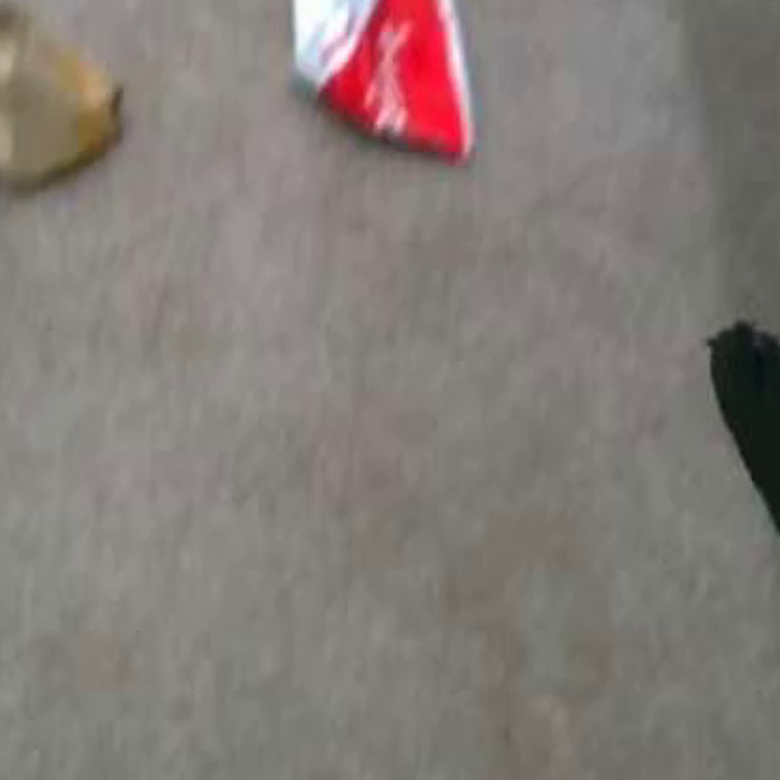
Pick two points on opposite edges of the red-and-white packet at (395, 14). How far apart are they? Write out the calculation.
True size ≈ 10.0 cm
Opposite edges: (295, 32), (453, 4)
Size in the image = sqrt((453 - 295)^2 + (32 - 4)^2) = 160 px
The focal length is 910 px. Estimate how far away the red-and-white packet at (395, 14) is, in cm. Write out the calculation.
Depth = focal length * true size / size in the image = 910 * 10.0 / 160 = 56.9 cm
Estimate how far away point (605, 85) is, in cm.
54.1
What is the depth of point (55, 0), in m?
0.588
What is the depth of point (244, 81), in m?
0.543
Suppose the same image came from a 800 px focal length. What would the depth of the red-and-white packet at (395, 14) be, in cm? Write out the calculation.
Depth = focal length * true size / size in the image = 800 * 10.0 / 160 = 50.0 cm
